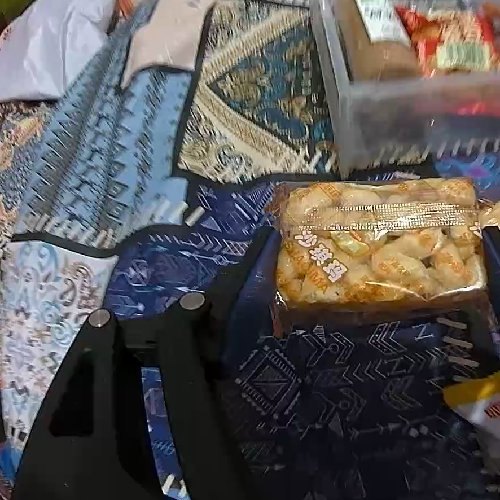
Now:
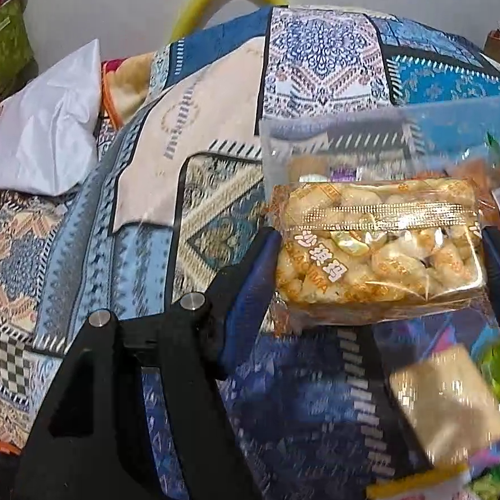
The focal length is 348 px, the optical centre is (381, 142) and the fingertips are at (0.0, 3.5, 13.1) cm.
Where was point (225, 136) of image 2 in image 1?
out of view
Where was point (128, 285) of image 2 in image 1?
[131, 138]
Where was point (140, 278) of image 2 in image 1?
[147, 127]
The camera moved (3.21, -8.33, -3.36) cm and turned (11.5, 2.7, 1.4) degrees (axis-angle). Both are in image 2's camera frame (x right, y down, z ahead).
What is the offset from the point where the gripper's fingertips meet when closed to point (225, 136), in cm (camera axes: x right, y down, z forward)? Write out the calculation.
In image 1: out of view, so can't triangulate
Estimated depth ≈ 33.9 cm
Right of the camera ≈ -16.3 cm
Down from the camera ≈ -0.6 cm
Offset = (right, down, depth) - fingertips = (-16.3, -0.6, 33.9) - (0.0, 3.5, 13.1) = (-16.3, -4.1, 20.8) cm
Between the fingers? no
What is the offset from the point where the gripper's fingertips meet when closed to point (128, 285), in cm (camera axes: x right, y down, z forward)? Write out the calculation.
In image 1: (131, 138)
Lens distortion: too large to triangulate
Estimated depth ≈ 22.2 cm
Right of the camera ≈ -21.9 cm
Down from the camera ≈ 12.4 cm
Offset = (right, down, depth) - fingertips = (-21.9, 12.4, 22.2) - (0.0, 3.5, 13.1) = (-21.9, 8.9, 9.1) cm
Between the fingers? no
